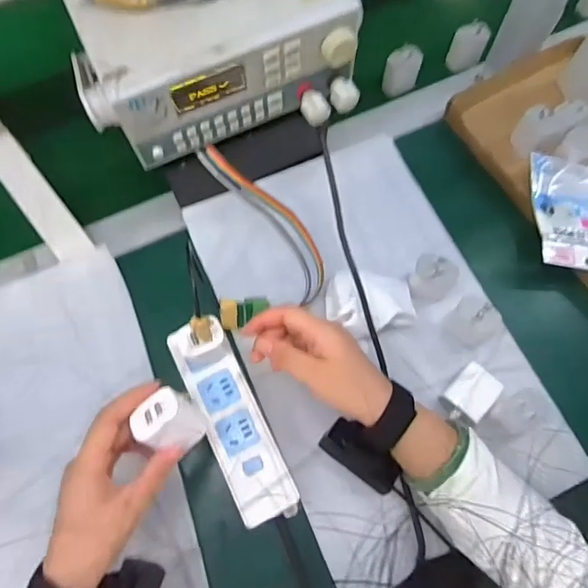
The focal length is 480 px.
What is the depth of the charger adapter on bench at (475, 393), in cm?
45.9
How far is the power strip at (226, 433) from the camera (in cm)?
45.7
